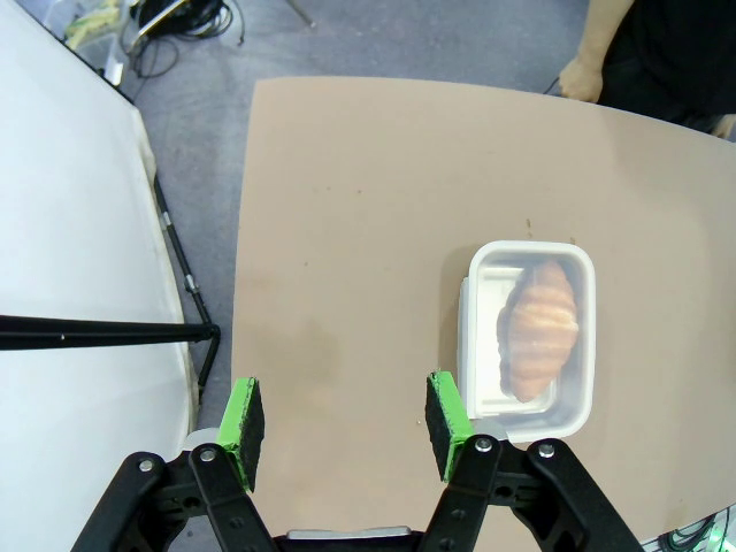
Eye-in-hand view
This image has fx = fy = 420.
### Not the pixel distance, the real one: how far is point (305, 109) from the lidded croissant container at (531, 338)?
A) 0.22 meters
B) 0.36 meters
B

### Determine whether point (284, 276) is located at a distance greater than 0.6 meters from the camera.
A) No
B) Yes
A

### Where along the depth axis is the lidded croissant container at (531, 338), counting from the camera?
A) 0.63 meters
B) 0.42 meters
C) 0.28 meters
B

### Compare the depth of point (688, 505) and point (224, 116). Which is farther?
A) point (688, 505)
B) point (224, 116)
B

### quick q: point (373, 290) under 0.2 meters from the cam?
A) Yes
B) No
B

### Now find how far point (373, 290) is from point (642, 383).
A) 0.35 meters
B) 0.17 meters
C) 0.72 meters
A

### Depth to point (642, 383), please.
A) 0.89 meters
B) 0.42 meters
B

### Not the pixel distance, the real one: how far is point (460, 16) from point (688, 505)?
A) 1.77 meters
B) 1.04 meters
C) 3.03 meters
A

